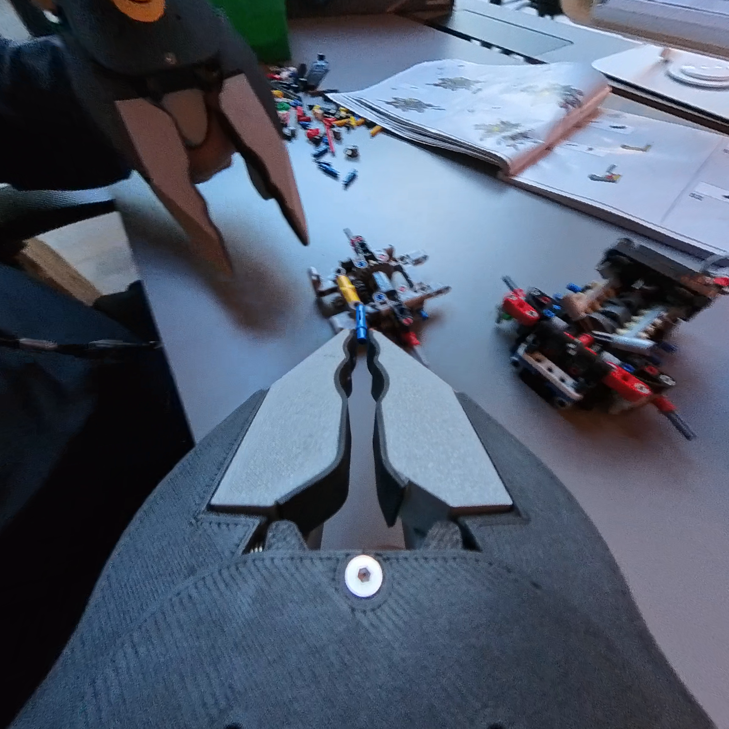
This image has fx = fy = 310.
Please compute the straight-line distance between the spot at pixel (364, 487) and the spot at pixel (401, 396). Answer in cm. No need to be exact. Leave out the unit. 9
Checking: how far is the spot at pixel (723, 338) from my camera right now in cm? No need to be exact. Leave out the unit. 20
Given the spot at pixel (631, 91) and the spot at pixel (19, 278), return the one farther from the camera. spot at pixel (631, 91)
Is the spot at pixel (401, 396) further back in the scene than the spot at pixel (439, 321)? nope
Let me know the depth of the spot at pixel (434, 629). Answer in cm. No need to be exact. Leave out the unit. 4
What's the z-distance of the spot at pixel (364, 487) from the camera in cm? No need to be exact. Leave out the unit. 16
